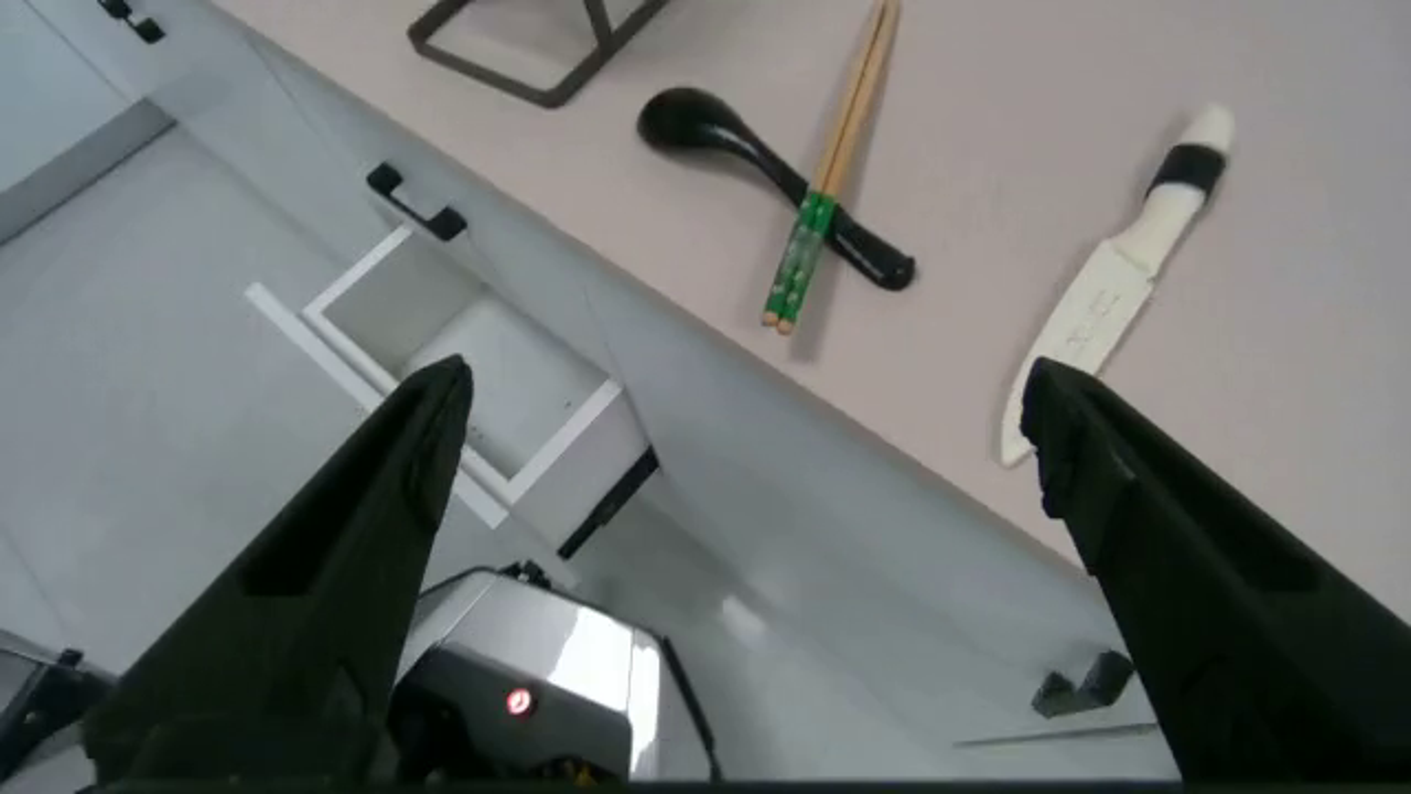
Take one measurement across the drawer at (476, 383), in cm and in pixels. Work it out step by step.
Actual size ≈ 35.7 cm
Edges: (344, 275), (619, 500)
Size in the image = √((619 − 344)² + (500 − 275)²) = 355 px
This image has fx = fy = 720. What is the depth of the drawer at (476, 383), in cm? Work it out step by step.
Distance = focal length × actual size ÷ size in the image = 720 × 35.7 ÷ 355 = 72.4 cm
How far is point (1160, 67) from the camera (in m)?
0.36
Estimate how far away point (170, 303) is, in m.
1.37
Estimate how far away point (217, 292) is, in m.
1.36
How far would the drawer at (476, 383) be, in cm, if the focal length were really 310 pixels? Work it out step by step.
Distance = focal length × actual size ÷ size in the image = 310 × 35.7 ÷ 355 = 31.2 cm
